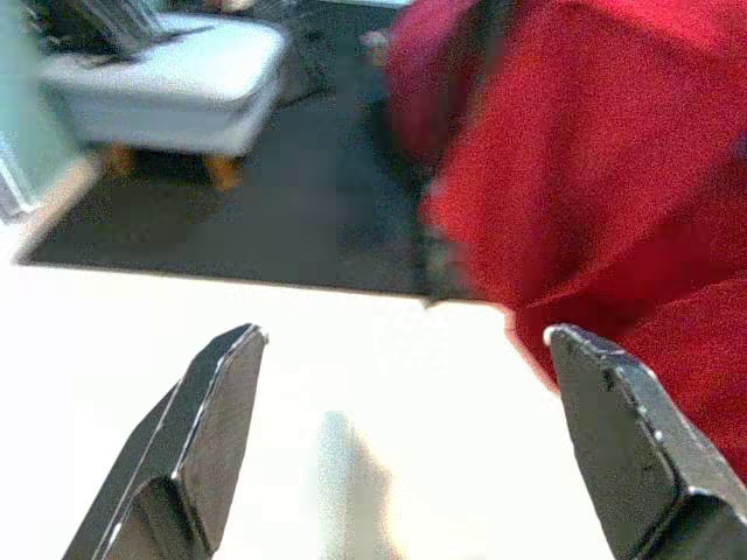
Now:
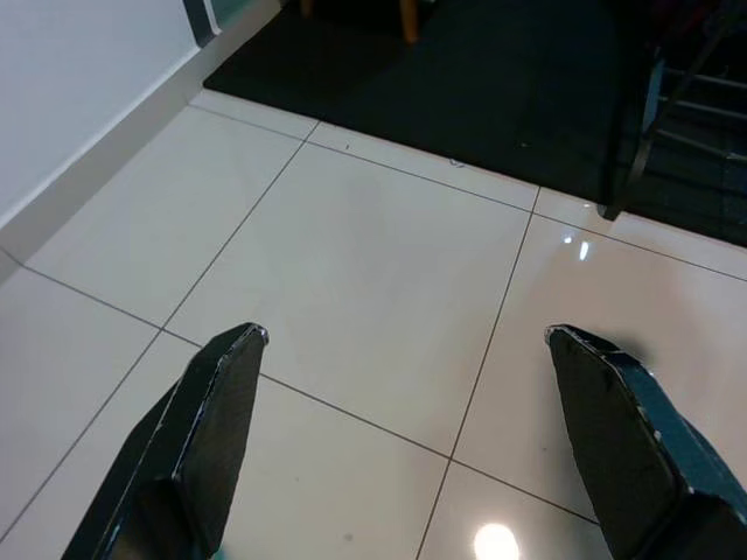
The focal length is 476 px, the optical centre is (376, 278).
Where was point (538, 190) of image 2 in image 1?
[371, 297]
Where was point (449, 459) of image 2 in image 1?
out of view
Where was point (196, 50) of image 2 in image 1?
[2, 232]
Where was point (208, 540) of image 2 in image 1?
on the gripper
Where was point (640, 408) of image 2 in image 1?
on the gripper
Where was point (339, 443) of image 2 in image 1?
out of view
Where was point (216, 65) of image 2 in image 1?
[32, 241]
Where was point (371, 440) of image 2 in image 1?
out of view
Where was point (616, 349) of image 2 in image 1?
on the gripper
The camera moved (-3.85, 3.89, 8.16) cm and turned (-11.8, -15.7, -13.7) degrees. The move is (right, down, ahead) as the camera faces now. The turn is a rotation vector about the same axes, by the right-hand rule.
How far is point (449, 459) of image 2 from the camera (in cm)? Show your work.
In image 1: out of view, so can't triangulate
Depth ≈ 76.7 cm
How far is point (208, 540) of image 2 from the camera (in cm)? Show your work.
In image 1: it moves with the camera, so can't triangulate
Depth ≈ 7.6 cm
